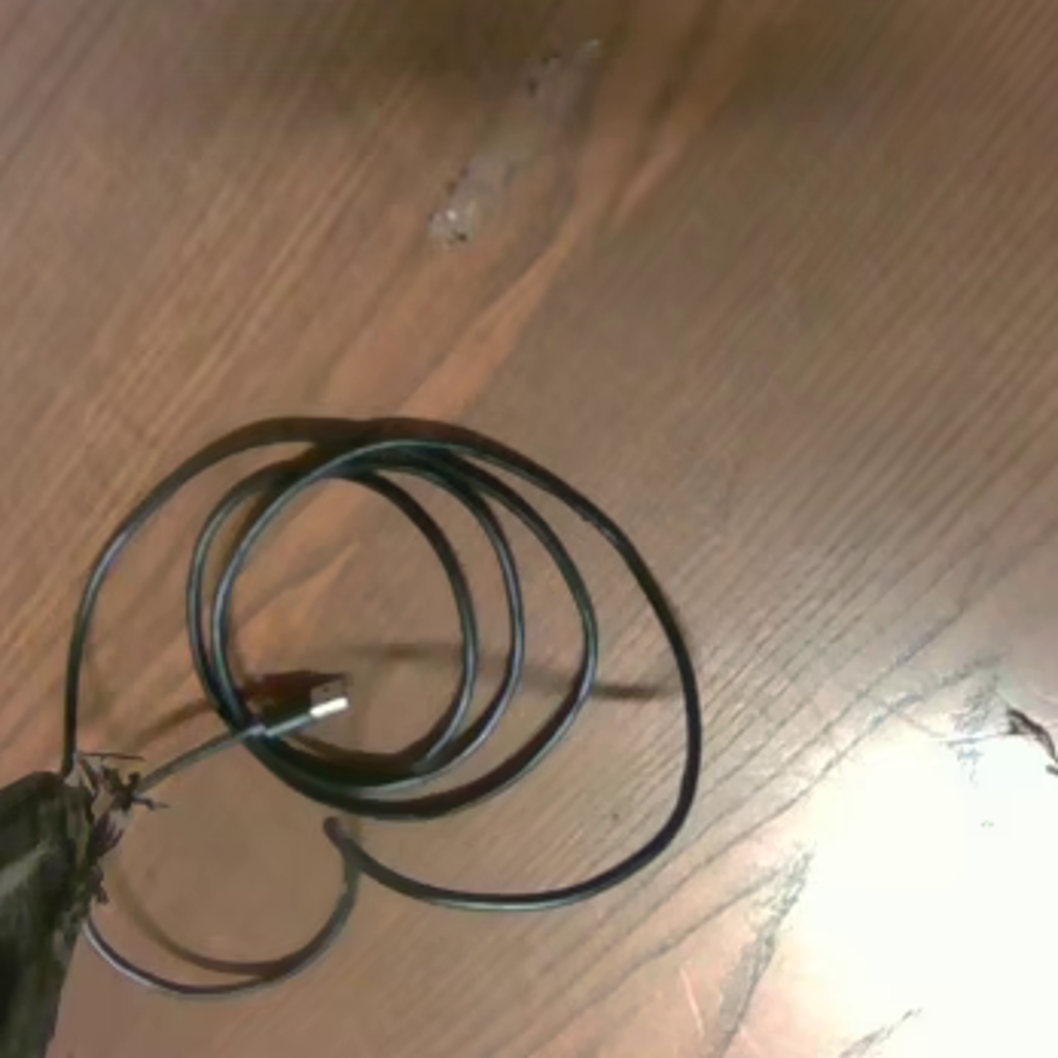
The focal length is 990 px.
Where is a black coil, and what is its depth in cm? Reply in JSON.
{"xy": [385, 449], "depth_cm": 33.8}
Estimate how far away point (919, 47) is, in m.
0.292
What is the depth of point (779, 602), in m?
0.316
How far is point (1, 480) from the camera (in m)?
0.379
